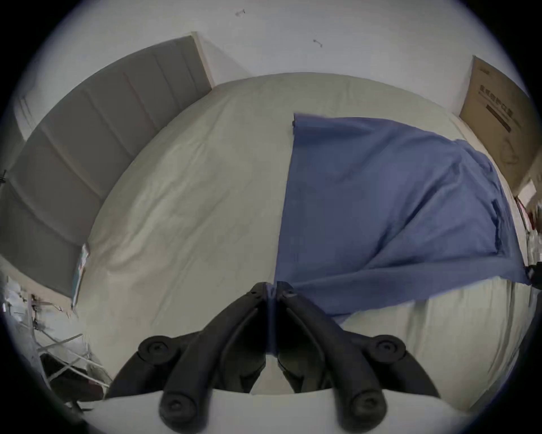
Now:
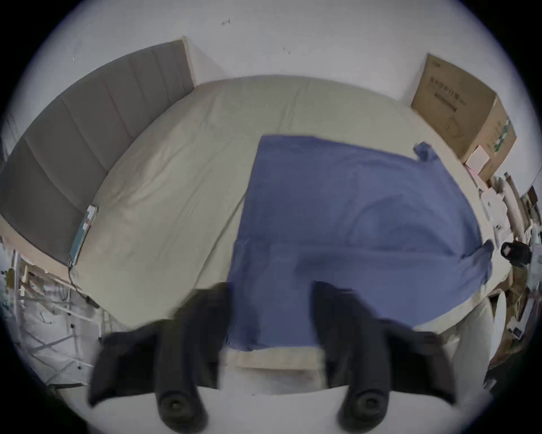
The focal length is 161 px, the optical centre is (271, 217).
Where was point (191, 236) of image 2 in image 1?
hidden
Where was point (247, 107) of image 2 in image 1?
[267, 114]
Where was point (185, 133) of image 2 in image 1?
[182, 156]
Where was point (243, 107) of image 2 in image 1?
[262, 114]
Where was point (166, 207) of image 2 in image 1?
[145, 286]
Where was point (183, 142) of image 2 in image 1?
[175, 173]
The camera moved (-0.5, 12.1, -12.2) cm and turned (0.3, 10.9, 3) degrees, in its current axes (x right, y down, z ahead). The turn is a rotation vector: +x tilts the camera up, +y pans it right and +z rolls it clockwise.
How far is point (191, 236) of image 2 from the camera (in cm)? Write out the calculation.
In image 1: hidden, so can't triangulate
Depth by eye ≈ 22.0 cm
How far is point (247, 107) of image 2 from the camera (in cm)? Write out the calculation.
In image 1: (267, 114)
Lens distortion: too large to triangulate
Depth by eye ≈ 42.9 cm
